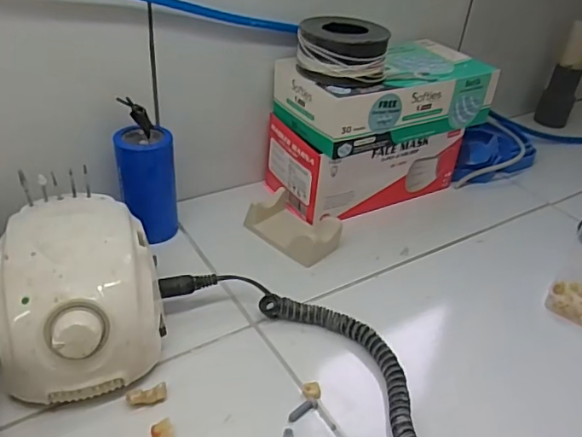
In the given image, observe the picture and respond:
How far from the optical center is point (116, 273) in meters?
0.37

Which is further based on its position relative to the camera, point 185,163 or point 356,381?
point 185,163

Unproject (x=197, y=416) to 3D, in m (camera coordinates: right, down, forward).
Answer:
(-0.064, 0.134, 0.363)

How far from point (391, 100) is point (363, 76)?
0.114ft

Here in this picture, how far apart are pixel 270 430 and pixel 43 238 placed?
205mm

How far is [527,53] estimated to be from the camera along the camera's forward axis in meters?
0.79

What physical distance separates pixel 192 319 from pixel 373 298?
60.6 cm

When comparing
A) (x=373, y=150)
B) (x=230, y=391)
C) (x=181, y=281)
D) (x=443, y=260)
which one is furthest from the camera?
(x=443, y=260)

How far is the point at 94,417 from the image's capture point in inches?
14.09

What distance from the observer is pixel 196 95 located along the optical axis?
0.52m

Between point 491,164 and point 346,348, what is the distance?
0.34m

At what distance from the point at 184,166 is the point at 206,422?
275 millimetres

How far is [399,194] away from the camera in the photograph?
0.58 m

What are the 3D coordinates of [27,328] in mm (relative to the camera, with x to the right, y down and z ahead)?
(-165, 69, 341)

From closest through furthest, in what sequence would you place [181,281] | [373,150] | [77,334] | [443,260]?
[77,334] → [181,281] → [373,150] → [443,260]

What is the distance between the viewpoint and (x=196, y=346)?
16.24 inches

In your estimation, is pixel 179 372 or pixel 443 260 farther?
pixel 443 260

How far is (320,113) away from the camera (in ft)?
1.57

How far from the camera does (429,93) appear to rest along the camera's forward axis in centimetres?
49.8

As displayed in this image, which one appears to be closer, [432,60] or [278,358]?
[278,358]

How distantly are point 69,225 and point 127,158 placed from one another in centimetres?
9.7

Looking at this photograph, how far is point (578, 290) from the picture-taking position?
48.1 centimetres

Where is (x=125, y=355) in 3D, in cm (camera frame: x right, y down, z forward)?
(-11.0, 9.2, 36.0)
